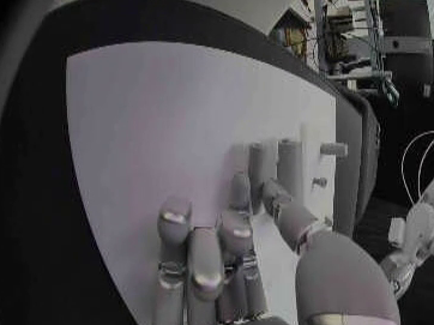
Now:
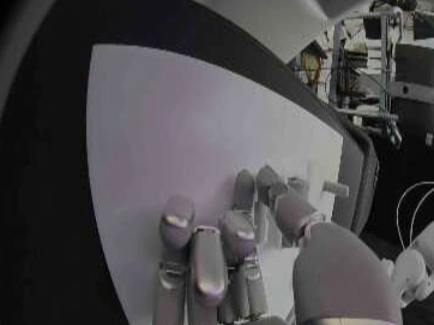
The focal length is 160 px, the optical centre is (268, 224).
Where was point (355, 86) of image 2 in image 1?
[344, 51]
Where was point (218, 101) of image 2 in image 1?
[197, 81]
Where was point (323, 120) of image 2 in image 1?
[312, 84]
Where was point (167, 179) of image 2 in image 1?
[154, 167]
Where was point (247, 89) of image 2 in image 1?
[225, 64]
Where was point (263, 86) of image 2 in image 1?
[241, 58]
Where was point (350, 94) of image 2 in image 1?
[340, 59]
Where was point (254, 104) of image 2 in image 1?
[235, 77]
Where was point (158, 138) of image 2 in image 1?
[141, 129]
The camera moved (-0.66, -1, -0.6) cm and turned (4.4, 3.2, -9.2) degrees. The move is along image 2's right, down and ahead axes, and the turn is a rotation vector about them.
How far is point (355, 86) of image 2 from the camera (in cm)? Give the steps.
In image 1: (344, 51)
Lens distortion: too large to triangulate
Estimated depth ≈ 89.2 cm
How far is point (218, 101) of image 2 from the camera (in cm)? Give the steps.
In image 1: (197, 81)
Lens distortion: too large to triangulate
Estimated depth ≈ 9.6 cm
